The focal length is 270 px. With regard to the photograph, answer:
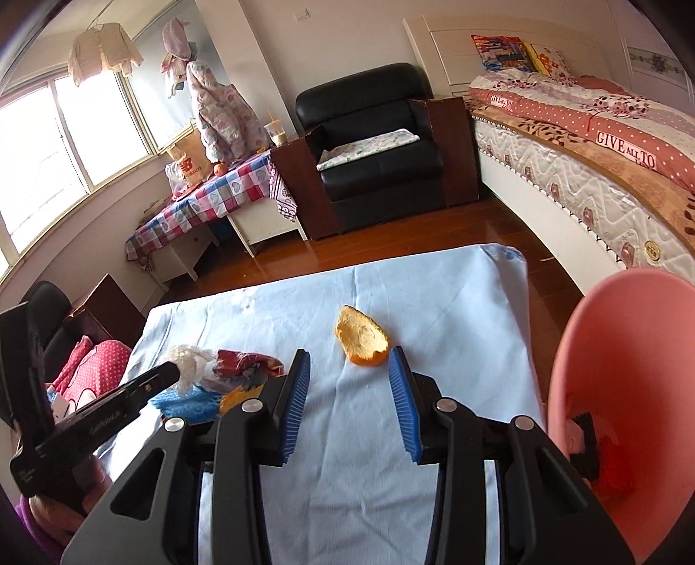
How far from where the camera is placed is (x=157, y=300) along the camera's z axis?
1640 mm

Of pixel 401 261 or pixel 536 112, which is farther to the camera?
pixel 536 112

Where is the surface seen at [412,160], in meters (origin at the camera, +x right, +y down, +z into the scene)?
(0.276, -0.553, 1.058)

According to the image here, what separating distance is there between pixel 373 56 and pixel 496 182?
46.27 inches

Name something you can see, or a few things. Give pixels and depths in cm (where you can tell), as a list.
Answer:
- larger orange peel (362, 339): 21.2 cm
- pink bin (621, 391)

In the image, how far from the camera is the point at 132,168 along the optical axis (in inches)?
55.90

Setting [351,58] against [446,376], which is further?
[351,58]

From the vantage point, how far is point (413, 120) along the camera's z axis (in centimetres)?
129.8

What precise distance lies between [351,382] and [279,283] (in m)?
0.160

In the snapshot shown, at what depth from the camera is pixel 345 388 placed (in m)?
0.195

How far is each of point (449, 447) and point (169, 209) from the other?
5.808 feet

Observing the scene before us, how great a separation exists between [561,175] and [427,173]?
2.191 ft

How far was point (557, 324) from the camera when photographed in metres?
0.609

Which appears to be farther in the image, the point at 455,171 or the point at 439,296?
the point at 455,171

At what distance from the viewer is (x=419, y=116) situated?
1119 mm

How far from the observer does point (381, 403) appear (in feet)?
0.581

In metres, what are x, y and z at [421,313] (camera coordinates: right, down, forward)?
(0.061, 0.023, 0.220)

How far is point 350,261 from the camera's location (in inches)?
46.91
